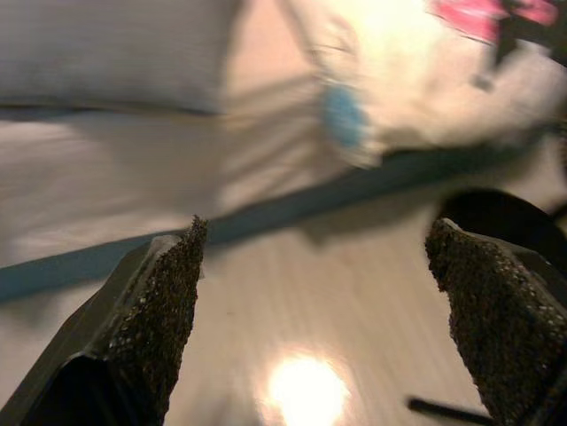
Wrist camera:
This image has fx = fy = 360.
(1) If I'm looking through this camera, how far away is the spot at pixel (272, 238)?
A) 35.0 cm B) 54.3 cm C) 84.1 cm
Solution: C)
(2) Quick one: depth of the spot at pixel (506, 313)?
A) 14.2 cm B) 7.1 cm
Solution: B)
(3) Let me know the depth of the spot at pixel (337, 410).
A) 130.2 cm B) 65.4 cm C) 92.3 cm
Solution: B)
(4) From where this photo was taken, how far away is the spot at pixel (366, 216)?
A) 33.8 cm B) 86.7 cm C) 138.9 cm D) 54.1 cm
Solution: B)
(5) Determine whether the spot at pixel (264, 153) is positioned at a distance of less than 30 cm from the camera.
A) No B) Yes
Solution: A)
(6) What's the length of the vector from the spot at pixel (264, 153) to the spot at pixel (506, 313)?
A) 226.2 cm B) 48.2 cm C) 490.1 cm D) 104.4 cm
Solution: B)
